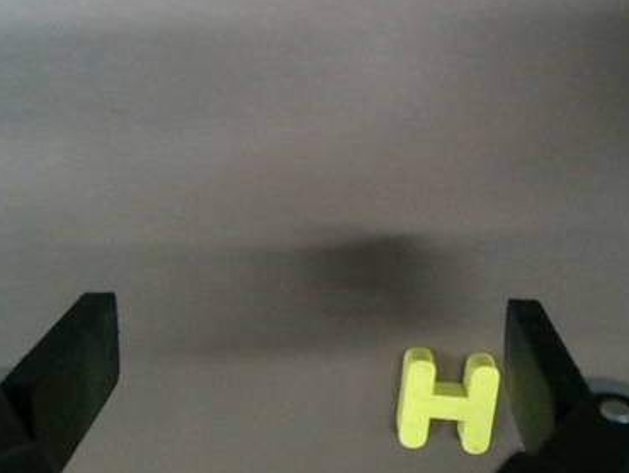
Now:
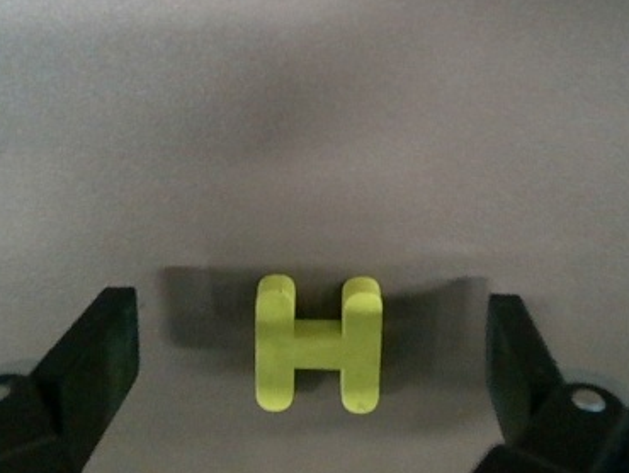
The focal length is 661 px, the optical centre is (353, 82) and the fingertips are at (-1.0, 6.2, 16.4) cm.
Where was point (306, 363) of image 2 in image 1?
[439, 414]
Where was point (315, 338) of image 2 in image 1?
[448, 396]
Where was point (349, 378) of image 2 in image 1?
[470, 427]
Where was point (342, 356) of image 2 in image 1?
[467, 410]
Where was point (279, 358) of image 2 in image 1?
[418, 409]
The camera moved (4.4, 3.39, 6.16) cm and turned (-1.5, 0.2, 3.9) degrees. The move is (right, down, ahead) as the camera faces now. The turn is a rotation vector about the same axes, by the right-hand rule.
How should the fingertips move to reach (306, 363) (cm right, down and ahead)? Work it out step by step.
In image 1: (439, 414)
Lens distortion: small
With the camera's turn undone = (439, 414) rotated by (1.5, -0.2, -3.9) degrees = (457, 386)
Disparity in x = 457 - 306 = 151 px
Pixels from centre = 457 - 353 = 104 px
Depth = (focal length * move right - pixels from centre * move ahead) / disparity = (661 * 4.4 - 104 * 6.16) / 151 = (2908.4 - 640.64) / 151 = 2267.76 / 151 = 15.0 cm
Right of the camera = (x - centre x) * depth / focal length = (306 - 353) * 15.0 / 661 = -1.1 cm
Down from the camera = (y - centre y) * depth / focal length = (363 - 82) * 15.0 / 661 = 6.4 cm
From the fingertips = (right, down, depth) - fingertips = (-1.1, 6.4, 15.0) - (-1.0, 6.2, 16.4) = (-0.1, 0.2, -1.4) cm
Between the fingers? yes
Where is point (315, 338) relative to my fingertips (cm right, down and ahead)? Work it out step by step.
In image 1: (448, 396)
Lens distortion: small
With the camera's turn undone = (448, 396) rotated by (1.5, -0.2, -3.9) degrees = (465, 368)
Disparity in x = 465 - 315 = 150 px
Pixels from centre = 465 - 353 = 112 px
Depth = (focal length * move right - pixels from centre * move ahead) / disparity = (661 * 4.4 - 112 * 6.16) / 150 = (2908.4 - 689.92) / 150 = 2218.48 / 150 = 14.8 cm
Right of the camera = (x - centre x) * depth / focal length = (315 - 353) * 14.8 / 661 = -0.9 cm
Down from the camera = (y - centre y) * depth / focal length = (338 - 82) * 14.8 / 661 = 5.7 cm
From the fingertips = (right, down, depth) - fingertips = (-0.9, 5.7, 14.8) - (-1.0, 6.2, 16.4) = (0.1, -0.5, -1.6) cm
Between the fingers? yes
